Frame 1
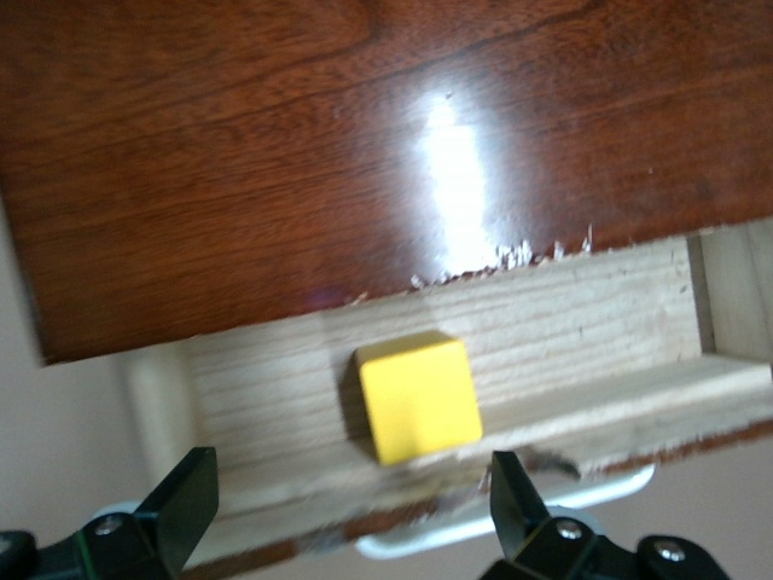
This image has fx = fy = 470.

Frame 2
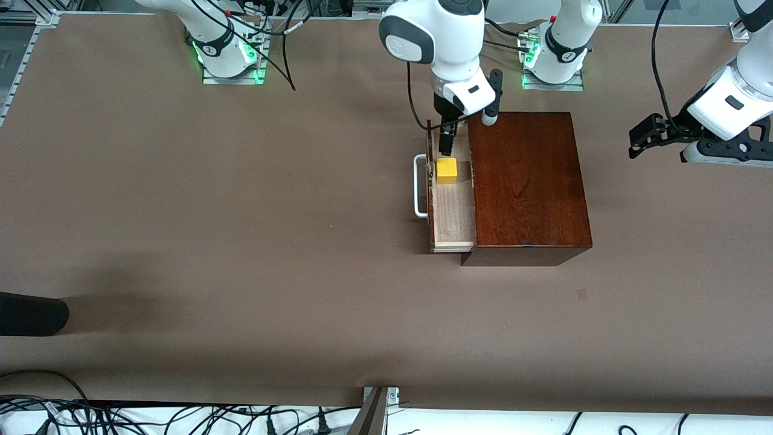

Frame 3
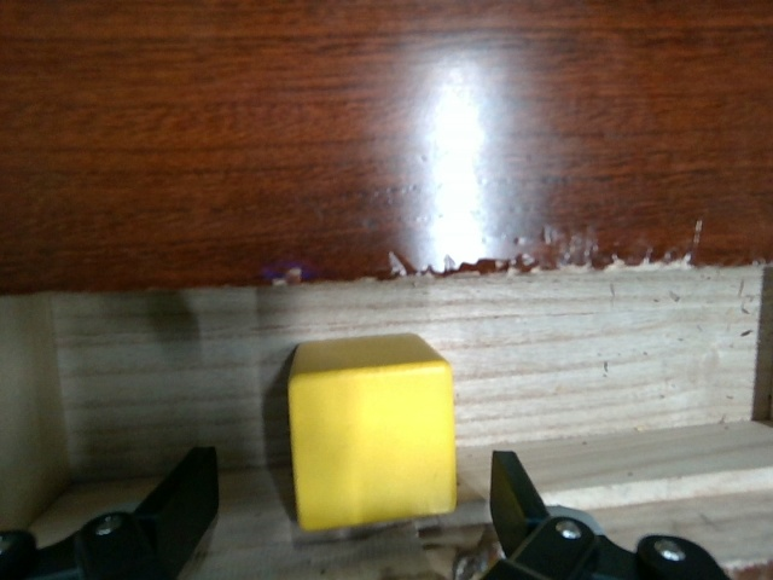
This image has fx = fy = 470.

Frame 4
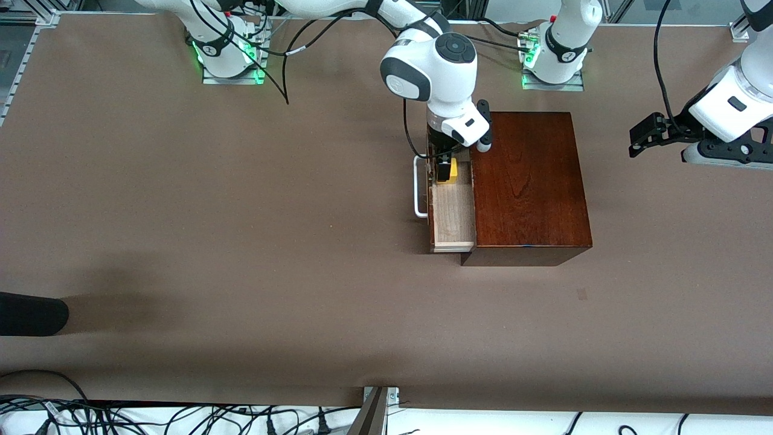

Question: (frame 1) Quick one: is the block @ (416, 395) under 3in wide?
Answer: Yes.

